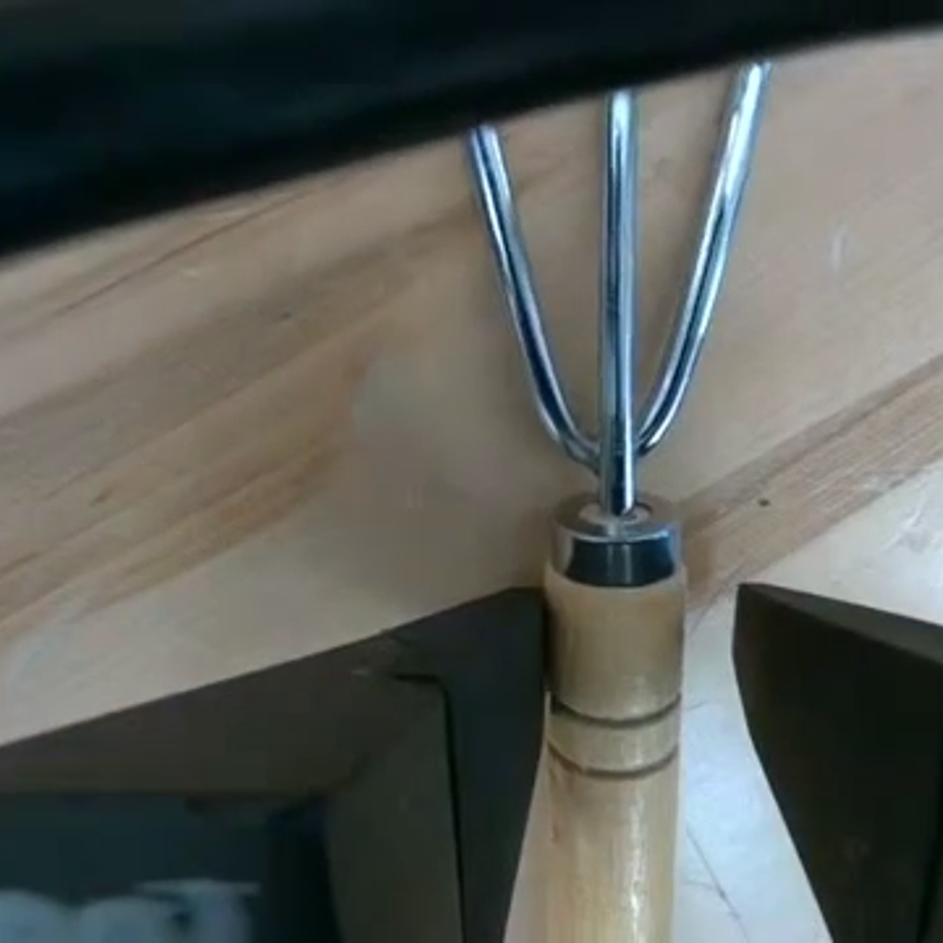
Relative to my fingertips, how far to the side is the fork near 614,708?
left by 0.004 m
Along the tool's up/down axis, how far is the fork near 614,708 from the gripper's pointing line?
down by 0.008 m
